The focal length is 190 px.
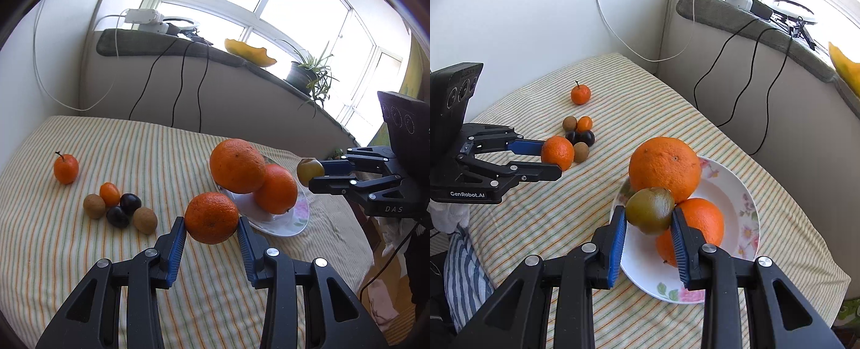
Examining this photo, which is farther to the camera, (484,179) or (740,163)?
(740,163)

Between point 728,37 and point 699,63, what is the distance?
11.7cm

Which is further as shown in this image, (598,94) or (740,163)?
(598,94)

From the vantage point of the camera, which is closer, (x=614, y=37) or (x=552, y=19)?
(x=552, y=19)

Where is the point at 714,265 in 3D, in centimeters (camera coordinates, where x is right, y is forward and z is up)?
(2.7, 6.6, -3.7)

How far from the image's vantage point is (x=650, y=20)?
404 mm

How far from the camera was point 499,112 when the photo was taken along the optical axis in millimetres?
291

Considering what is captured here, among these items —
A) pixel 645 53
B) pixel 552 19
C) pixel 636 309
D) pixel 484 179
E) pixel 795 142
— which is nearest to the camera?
pixel 484 179

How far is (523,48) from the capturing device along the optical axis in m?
0.27

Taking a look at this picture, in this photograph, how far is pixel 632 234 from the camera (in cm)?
19.6

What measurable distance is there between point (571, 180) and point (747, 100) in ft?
1.34

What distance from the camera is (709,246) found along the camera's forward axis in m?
0.08

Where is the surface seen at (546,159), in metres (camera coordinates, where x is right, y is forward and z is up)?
(-0.094, 0.164, 0.014)

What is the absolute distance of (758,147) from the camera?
0.44 m

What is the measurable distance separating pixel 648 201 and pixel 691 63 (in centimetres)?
46.9

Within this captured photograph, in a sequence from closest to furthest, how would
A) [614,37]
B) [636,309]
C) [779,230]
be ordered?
[636,309]
[779,230]
[614,37]

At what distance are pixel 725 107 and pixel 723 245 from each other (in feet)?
1.19

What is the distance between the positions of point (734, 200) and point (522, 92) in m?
0.45

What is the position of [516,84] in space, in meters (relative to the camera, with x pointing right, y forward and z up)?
(-0.298, 0.323, 0.202)

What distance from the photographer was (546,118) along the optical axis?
28.9cm

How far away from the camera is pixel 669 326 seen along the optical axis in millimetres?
160

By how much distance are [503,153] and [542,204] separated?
0.12 m

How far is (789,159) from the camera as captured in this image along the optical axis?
0.37 m
